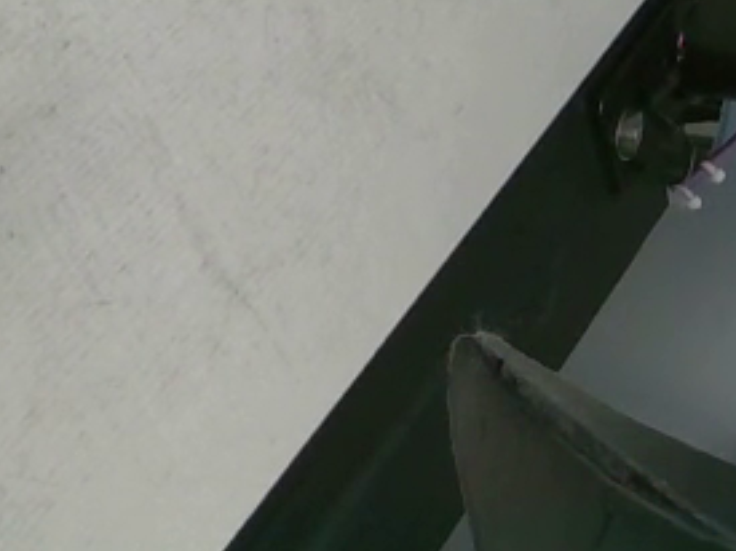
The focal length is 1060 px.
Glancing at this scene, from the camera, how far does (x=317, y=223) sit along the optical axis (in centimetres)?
41.7

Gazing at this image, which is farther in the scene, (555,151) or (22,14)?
(555,151)

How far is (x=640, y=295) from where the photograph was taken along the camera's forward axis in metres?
0.67

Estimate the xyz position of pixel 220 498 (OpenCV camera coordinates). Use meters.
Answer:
(-0.058, 0.087, 0.410)

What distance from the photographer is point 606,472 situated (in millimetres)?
99

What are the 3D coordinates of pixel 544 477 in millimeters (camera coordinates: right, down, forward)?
(18, 21, 114)

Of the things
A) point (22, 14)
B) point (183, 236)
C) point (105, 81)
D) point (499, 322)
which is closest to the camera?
point (22, 14)

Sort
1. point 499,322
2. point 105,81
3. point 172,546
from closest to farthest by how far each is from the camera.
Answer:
1. point 105,81
2. point 172,546
3. point 499,322

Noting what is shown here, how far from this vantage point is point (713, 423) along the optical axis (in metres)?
0.82

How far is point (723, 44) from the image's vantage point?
1.918 feet

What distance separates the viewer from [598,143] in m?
0.58

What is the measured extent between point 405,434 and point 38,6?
279 millimetres

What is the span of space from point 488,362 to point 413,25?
321 mm

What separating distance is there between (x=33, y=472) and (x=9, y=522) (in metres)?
0.02

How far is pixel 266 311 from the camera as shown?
0.41 m

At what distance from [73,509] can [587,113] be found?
341mm

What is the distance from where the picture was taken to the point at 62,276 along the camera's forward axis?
1.067 feet

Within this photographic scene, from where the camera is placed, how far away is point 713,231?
0.73 m

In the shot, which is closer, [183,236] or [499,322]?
[183,236]

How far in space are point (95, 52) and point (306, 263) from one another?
0.440 feet

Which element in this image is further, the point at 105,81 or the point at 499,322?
the point at 499,322

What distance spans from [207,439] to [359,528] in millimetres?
121

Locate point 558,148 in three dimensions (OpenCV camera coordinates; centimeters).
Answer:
(9.3, -6.4, 54.8)
